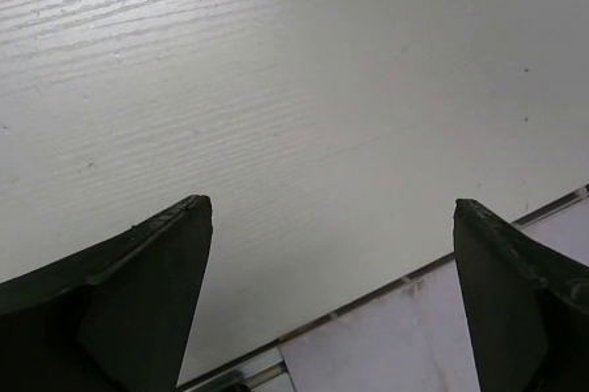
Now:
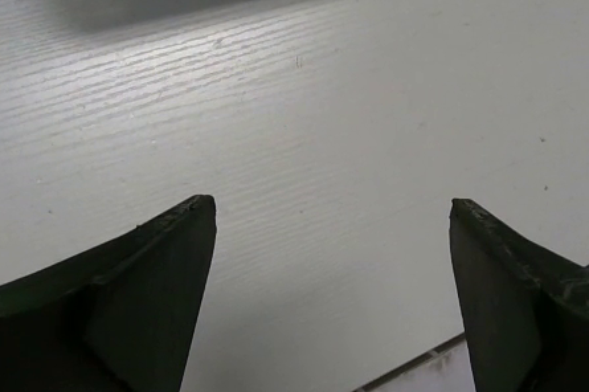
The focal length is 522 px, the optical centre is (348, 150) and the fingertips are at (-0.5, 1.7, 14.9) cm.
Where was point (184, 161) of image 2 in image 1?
[151, 77]
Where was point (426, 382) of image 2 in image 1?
[398, 307]
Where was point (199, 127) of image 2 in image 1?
[167, 41]
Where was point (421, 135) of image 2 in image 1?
[403, 61]
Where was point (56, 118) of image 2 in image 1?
[6, 25]
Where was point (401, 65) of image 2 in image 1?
out of view
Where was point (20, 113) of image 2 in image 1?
out of view
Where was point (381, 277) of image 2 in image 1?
[358, 204]
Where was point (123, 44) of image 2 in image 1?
out of view
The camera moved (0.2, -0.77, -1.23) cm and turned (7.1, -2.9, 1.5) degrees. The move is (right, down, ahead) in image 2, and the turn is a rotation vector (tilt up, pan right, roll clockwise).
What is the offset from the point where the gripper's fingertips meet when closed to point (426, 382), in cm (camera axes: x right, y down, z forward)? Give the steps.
In image 1: (398, 307)
Lens distortion: small
Without the rotation = (398, 307) rotated by (-7.1, 2.9, -1.5) degrees = (433, 380)
Shift in x = 433 - 426 = 7 px, too small to triangulate
Depth ≈ 33.5 cm
Right of the camera = (x - centre x) · depth / focal length = (426 - 348) · 33.5 / 522 = 5.0 cm
Down from the camera = (y - centre y) · depth / focal length = (382 - 150) · 33.5 / 522 = 14.9 cm
From the fingertips = (right, down, depth) - fingertips = (5.0, 14.9, 33.5) - (-0.5, 1.7, 14.9) = (5.5, 13.2, 18.6) cm
Between the fingers? no
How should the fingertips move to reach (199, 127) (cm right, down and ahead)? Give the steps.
In image 1: (167, 41)
Lens distortion: small, but the parallax is too slight for a reliable depth
Depth ≈ 29.6 cm
Right of the camera = (x - centre x) · depth / focal length = (199 - 348) · 29.6 / 522 = -8.4 cm
Down from the camera = (y - centre y) · depth / focal length = (127 - 150) · 29.6 / 522 = -1.3 cm
From the fingertips = (right, down, depth) - fingertips = (-8.4, -1.3, 29.6) - (-0.5, 1.7, 14.9) = (-7.9, -3.0, 14.7) cm
Between the fingers? no
